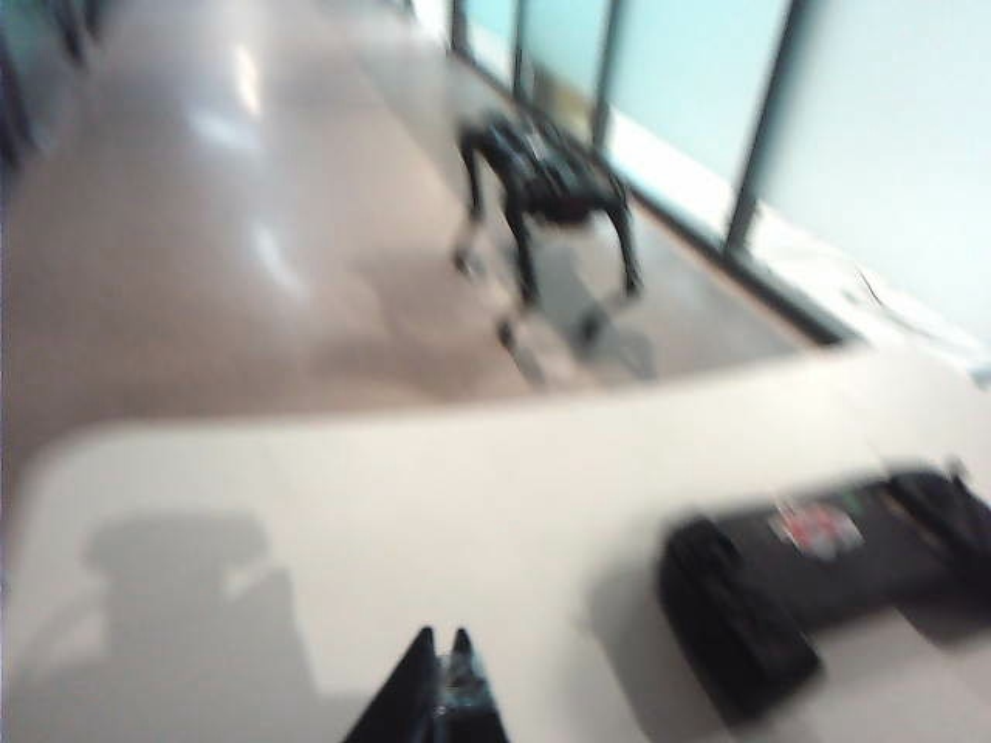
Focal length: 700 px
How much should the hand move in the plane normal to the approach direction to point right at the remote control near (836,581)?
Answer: 192 mm to the right / 216 mm down
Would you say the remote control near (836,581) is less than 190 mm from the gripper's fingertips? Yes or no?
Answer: no
